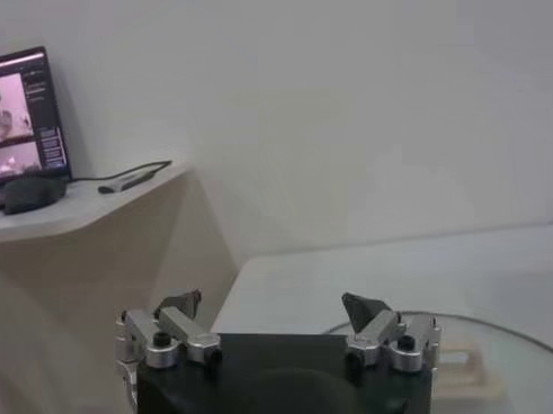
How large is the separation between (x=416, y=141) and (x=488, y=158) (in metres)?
0.120

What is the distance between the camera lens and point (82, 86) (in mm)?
690

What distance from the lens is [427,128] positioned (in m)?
0.631

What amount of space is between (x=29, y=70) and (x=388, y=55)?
640 millimetres

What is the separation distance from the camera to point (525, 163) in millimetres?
625

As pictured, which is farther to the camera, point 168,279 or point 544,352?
point 168,279

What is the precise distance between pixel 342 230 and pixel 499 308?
0.296 meters

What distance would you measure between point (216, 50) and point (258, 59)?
0.076 m

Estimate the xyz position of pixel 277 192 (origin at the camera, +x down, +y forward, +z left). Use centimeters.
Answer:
(-2.6, 69.4, -0.1)

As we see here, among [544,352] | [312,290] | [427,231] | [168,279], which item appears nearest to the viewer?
[544,352]

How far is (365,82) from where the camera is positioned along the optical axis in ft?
2.051

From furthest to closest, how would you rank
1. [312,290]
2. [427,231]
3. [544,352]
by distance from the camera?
[427,231] > [312,290] > [544,352]

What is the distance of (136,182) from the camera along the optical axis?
19.33 inches

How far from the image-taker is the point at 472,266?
0.549m

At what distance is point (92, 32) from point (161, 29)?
0.135m

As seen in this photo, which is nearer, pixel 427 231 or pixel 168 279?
pixel 427 231

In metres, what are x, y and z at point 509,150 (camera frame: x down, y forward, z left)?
(-0.093, 0.622, -0.382)

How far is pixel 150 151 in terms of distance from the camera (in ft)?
2.317

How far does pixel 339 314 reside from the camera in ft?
1.608

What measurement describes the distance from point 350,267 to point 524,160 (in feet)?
1.098

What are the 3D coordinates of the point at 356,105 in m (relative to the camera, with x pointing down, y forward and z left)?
(-0.173, 0.636, -0.135)

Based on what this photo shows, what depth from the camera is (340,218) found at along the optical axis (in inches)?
27.14

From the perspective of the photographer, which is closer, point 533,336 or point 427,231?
point 533,336
